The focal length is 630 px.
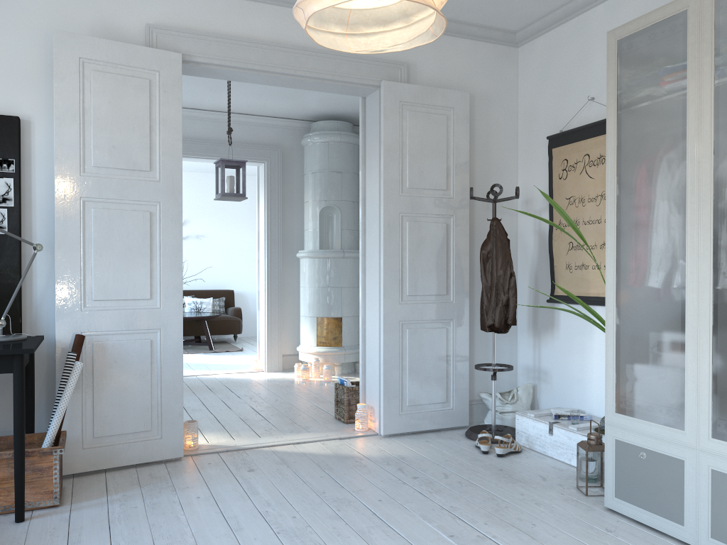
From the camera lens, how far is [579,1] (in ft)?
12.9

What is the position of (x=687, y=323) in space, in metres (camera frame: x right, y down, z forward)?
(1.28, 0.15, 2.48)

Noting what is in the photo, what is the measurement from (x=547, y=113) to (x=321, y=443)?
2.70 metres

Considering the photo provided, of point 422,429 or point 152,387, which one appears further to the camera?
point 422,429

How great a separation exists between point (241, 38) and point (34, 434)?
2.49 m

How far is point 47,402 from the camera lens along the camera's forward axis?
3.43 meters

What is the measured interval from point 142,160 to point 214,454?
176 centimetres

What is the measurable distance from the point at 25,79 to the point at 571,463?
144 inches

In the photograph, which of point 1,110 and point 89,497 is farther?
point 1,110

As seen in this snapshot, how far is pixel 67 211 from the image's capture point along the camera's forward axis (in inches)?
130

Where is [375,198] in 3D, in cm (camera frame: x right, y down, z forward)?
(8, -58, 425)

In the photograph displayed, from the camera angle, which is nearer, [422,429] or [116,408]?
[116,408]

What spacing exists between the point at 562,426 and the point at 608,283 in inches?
44.6

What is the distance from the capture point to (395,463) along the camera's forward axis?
11.8ft

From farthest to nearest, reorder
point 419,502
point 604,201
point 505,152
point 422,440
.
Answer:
point 505,152
point 422,440
point 604,201
point 419,502

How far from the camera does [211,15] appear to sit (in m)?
3.75

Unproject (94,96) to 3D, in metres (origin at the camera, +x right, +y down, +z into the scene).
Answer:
(-1.44, -1.00, 3.36)

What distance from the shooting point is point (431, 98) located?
13.9ft

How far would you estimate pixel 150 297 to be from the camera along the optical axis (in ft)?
11.6

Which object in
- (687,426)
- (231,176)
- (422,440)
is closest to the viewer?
(687,426)

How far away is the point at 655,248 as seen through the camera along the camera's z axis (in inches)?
195

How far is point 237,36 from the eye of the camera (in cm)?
381

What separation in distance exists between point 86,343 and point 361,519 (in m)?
1.74
